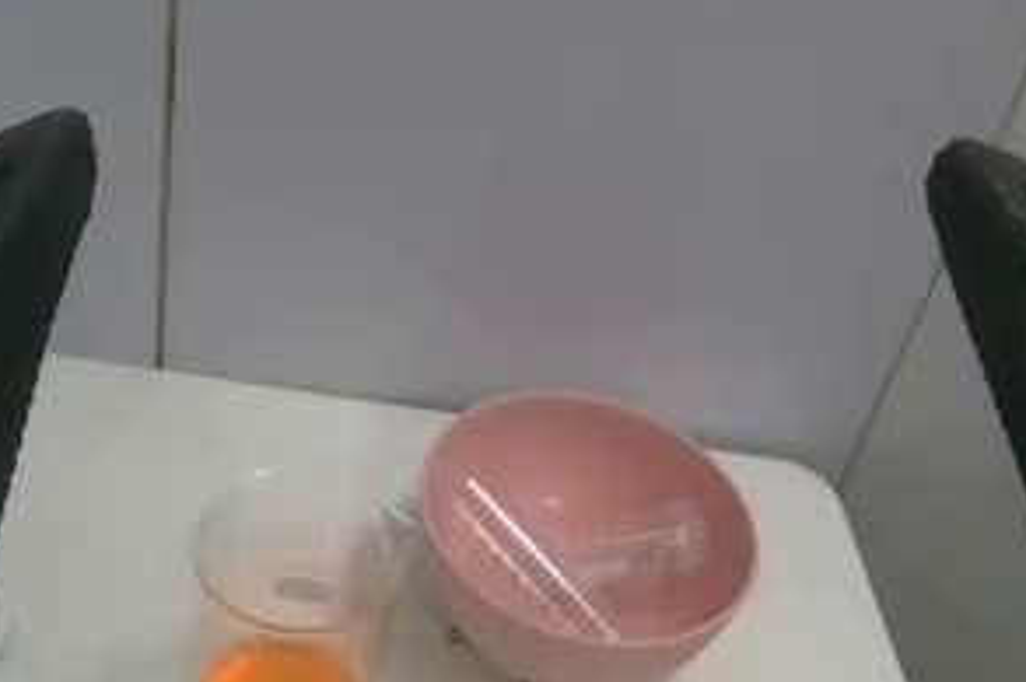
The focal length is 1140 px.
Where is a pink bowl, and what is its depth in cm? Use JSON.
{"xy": [583, 662], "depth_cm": 44.5}
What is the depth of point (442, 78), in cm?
54.6
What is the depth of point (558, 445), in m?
0.562
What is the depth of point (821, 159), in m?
0.560
